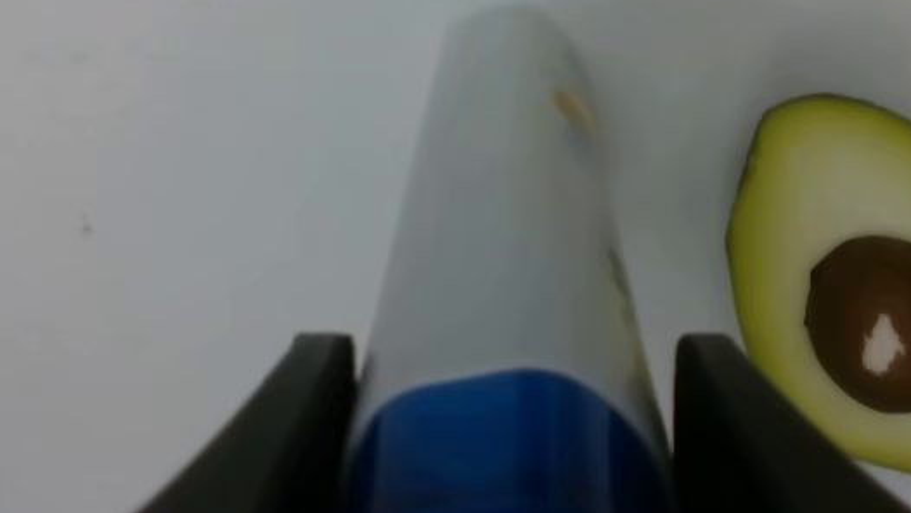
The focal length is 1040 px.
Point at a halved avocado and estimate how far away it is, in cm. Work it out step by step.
Pixel: (873, 286)
Edges: (883, 110), (883, 465)
Size in the image = 465 - 110 = 355 px
Actual size ≈ 7.8 cm
Depth = focal length × actual size / size in the image = 1040 × 7.8 / 355 = 22.9 cm
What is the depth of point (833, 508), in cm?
8.2
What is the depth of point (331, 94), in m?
0.249
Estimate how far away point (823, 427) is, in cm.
23.2
